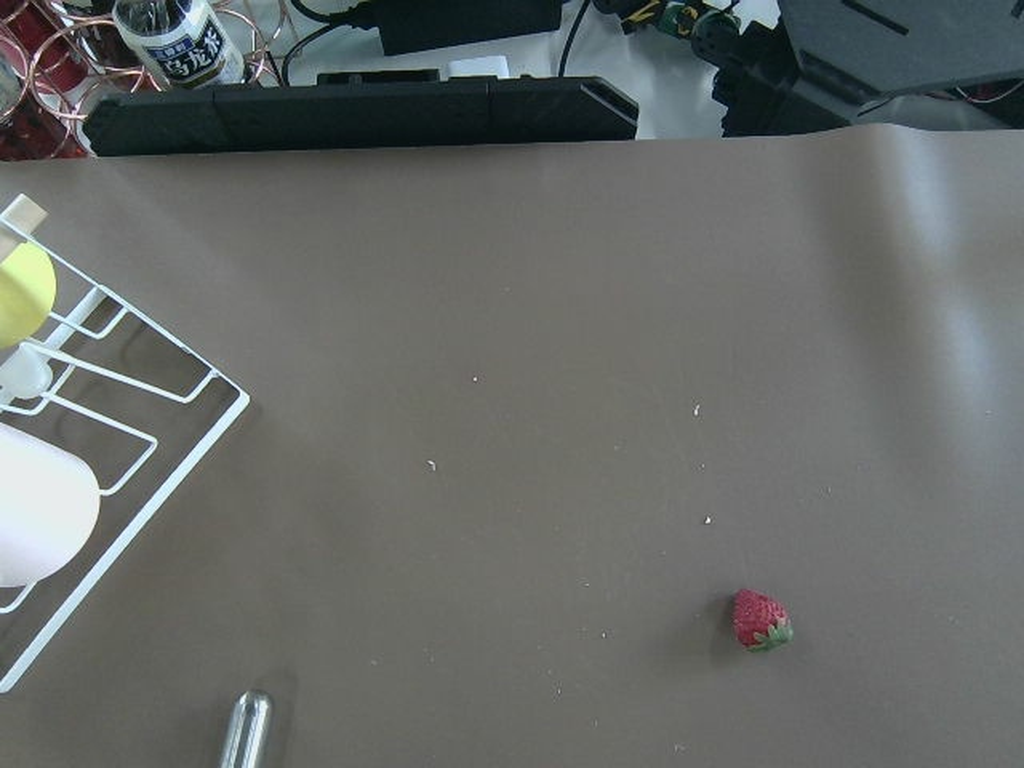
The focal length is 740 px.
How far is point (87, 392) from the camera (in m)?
0.492
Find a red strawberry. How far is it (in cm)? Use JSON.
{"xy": [762, 628], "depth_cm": 42.5}
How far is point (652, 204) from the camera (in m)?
0.528
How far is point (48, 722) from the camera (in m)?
0.438
